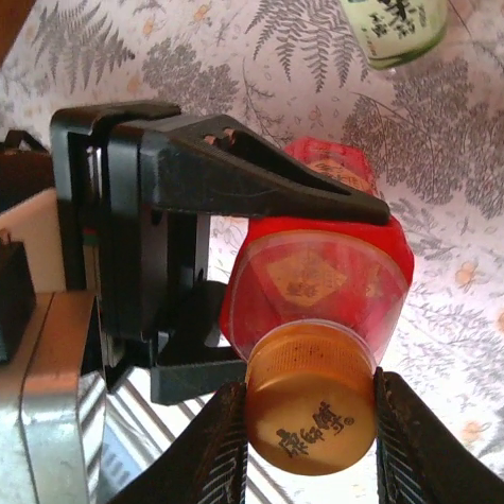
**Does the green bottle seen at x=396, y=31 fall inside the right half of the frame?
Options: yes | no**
yes

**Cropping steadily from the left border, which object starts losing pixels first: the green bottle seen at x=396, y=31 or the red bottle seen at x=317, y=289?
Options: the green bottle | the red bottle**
the red bottle

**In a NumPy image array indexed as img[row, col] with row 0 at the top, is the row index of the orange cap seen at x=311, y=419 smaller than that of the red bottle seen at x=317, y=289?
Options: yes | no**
no

